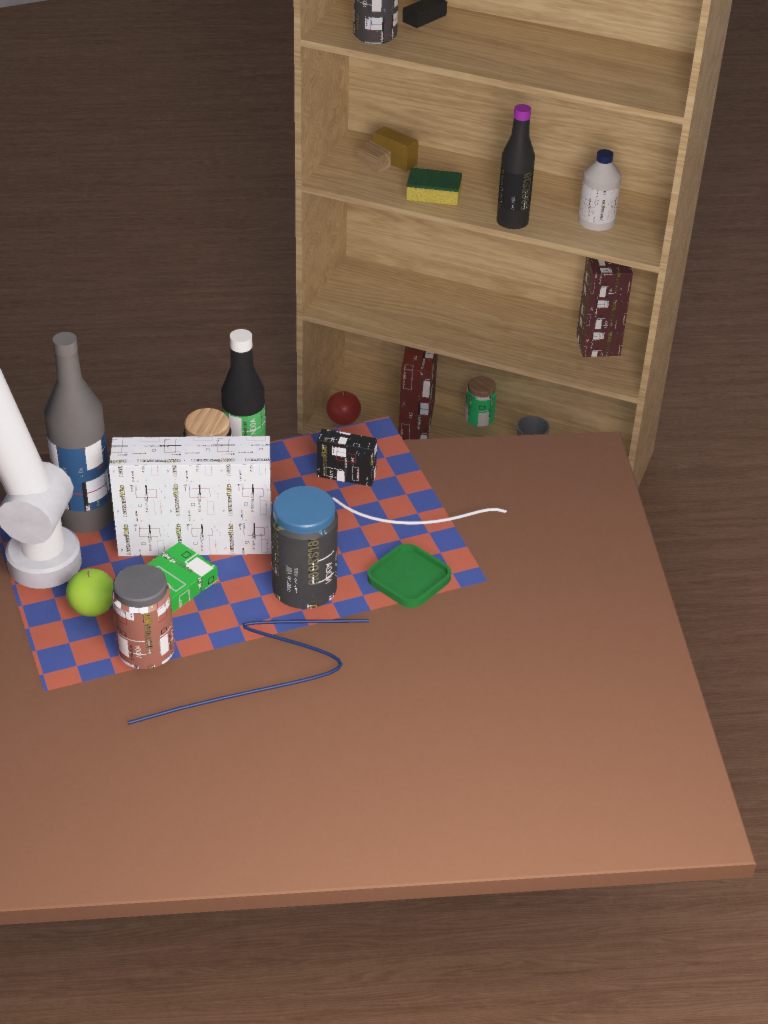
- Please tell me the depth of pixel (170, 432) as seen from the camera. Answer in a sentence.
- It's 3.59 m away.
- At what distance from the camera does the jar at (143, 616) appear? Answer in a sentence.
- I'd estimate 2.05 m.
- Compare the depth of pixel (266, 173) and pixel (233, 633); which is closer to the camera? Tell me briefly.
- Pixel (233, 633), I think.
